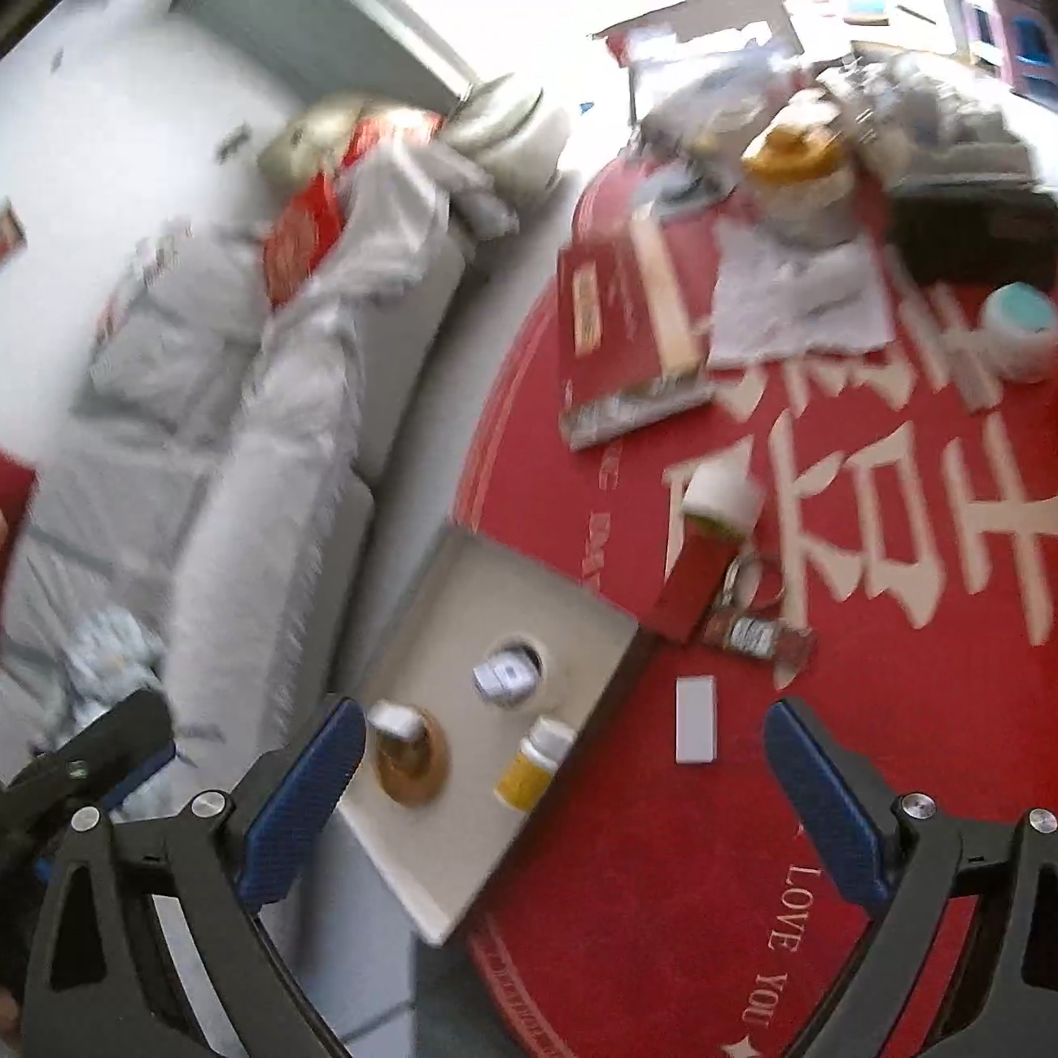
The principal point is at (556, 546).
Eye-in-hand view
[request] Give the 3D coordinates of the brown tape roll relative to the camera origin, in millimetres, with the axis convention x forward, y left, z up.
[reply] (359, 120, -165)
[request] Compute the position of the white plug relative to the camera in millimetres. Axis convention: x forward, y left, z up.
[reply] (320, 38, -78)
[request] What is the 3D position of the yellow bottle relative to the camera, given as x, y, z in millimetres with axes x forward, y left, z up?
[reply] (286, 18, -127)
